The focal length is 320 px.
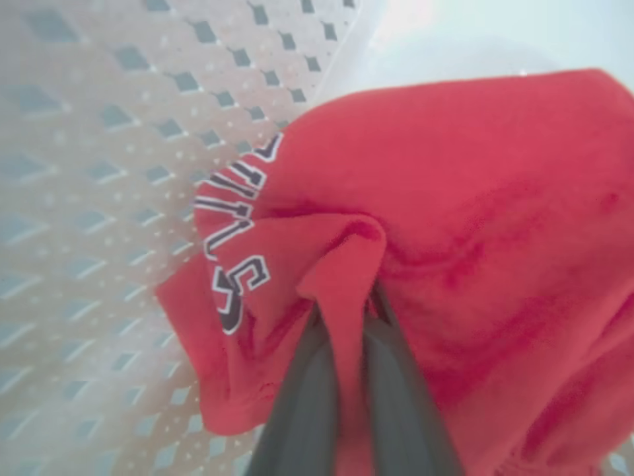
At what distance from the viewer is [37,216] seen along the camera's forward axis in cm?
8.9

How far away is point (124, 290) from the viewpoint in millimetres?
128

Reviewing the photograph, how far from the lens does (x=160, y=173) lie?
0.12 metres

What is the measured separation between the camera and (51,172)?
8.7 centimetres

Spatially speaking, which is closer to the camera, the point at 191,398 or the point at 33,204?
the point at 33,204

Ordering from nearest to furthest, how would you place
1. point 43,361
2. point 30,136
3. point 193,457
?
point 30,136, point 43,361, point 193,457

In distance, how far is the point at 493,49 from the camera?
15.5cm

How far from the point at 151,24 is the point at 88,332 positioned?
0.10m

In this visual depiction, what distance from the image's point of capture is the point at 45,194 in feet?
0.29

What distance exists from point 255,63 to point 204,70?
0.084ft

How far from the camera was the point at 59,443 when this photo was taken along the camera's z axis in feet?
0.34

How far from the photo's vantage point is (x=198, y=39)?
0.336ft

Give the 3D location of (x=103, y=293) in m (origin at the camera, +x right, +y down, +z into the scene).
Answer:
(-0.074, 0.020, 0.119)

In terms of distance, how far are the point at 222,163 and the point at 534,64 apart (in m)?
0.16

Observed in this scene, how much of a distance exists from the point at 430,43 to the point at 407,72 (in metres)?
0.02

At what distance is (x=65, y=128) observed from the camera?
8.4cm

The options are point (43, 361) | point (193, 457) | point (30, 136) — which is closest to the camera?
point (30, 136)

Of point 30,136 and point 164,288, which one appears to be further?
point 164,288

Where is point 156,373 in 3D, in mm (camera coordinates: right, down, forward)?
(-66, 56, 139)

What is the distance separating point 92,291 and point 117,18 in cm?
8.2

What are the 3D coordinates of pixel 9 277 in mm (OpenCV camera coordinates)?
(-79, 10, 89)

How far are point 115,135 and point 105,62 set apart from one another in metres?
0.02

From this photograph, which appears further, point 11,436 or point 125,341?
point 125,341
